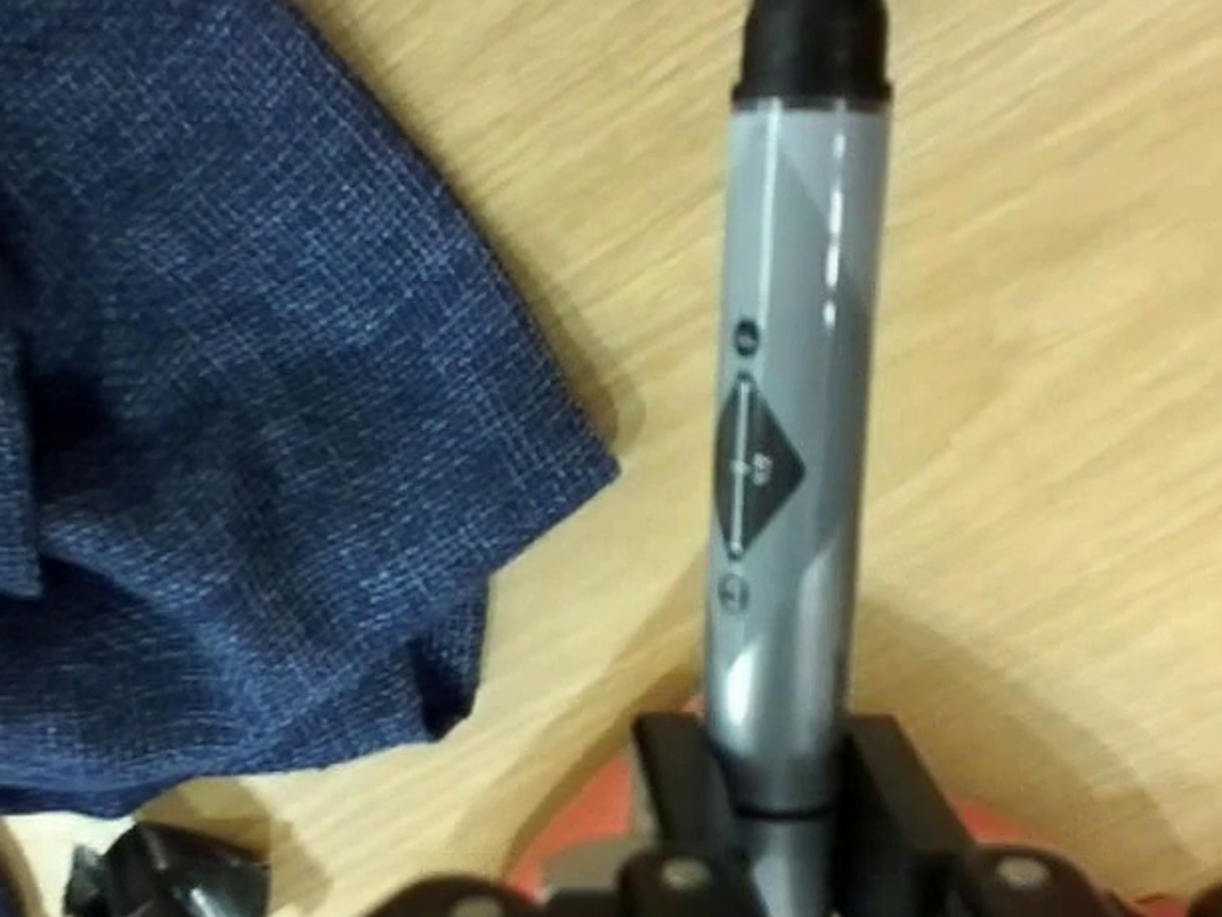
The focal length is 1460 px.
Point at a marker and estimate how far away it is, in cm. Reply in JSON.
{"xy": [798, 387], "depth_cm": 14.0}
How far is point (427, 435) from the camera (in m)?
0.35
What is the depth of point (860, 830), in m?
0.15
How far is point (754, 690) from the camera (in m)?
0.15
